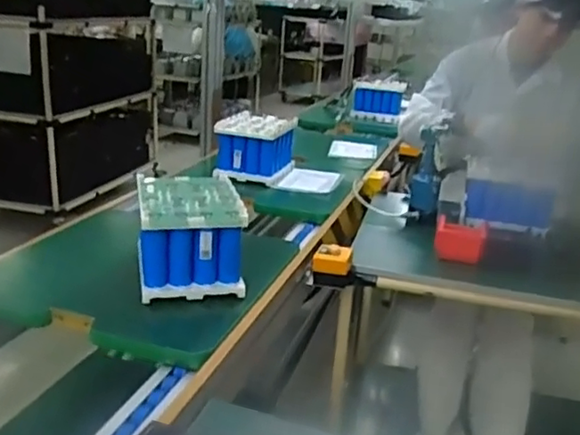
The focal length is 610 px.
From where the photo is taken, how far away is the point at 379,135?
8.652 feet

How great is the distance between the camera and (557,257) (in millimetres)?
1383

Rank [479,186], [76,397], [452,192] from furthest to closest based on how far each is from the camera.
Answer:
[452,192], [479,186], [76,397]

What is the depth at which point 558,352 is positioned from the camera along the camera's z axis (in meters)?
2.077

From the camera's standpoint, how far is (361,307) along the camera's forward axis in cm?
193.5

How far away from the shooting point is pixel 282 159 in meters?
1.789

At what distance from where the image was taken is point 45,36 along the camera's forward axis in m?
2.675

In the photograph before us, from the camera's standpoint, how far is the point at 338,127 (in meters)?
2.658

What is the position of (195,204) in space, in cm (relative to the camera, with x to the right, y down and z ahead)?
(-16.0, -2.2, 103.8)

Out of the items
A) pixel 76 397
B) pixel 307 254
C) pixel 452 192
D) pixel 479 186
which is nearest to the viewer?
pixel 307 254

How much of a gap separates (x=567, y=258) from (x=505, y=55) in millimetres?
726

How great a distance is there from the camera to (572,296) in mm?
1361

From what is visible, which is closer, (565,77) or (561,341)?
(565,77)

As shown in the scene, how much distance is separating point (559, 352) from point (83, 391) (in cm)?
154.0

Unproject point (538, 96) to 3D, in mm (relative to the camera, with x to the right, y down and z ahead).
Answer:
(719, -349, 1773)

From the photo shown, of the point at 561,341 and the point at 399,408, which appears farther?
the point at 561,341

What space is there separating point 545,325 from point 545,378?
177mm

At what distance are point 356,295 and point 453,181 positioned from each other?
1.541 ft

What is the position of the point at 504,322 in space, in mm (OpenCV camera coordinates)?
(589, 287, 1679)

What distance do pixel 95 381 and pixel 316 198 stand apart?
2.314 feet

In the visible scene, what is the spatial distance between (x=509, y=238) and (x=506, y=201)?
274 millimetres

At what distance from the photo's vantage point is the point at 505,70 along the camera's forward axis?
1.805 meters

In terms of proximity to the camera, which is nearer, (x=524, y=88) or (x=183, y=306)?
(x=183, y=306)
